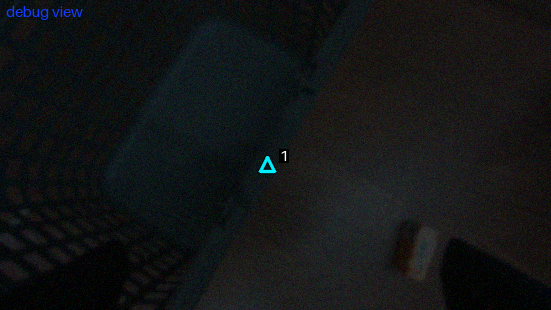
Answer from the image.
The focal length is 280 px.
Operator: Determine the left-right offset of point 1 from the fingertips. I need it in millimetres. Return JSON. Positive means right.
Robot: {"right_mm": -6}
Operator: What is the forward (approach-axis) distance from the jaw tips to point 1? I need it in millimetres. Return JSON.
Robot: {"result_mm": 99}
